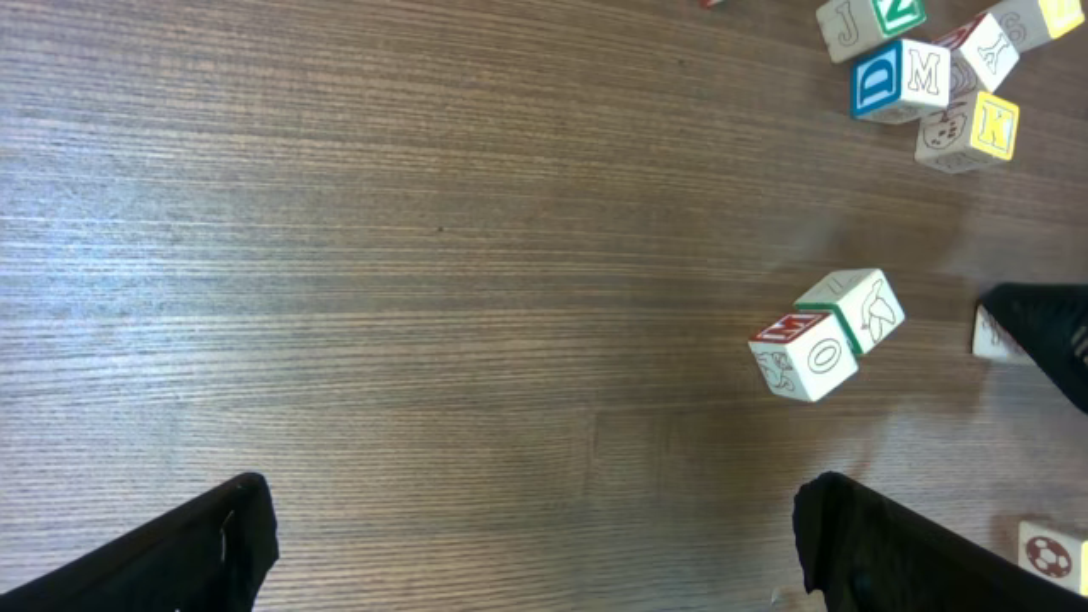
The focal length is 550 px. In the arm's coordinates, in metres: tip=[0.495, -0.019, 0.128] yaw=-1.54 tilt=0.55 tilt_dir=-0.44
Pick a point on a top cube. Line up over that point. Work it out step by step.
Top cube: pixel (859, 28)
Spot straight below the gripper: (451, 398)
Gap right in the picture ≈ 0.191 m
Gap up in the picture ≈ 0.176 m
Picture right, in the arm's axes = (cos(yaw), sin(yaw)) = (cos(-1.54), sin(-1.54)) = (0.031, -1.000)
Picture up, in the arm's axes = (-sin(yaw), cos(yaw)) = (1.000, 0.031)
Move = gap right × picture right + gap up × picture up = 0.191 × (0.031, -1.000) + 0.176 × (1.000, 0.031) = (0.182, -0.186) m
Target = tip + move = (0.495, -0.019) + (0.182, -0.186) = (0.677, -0.205) m
Distance to move = √(0.182² + (-0.186)²) = 0.260 m
Lined up before the move (within 0.02 m)? 0.260 ≥ 0.02, so no
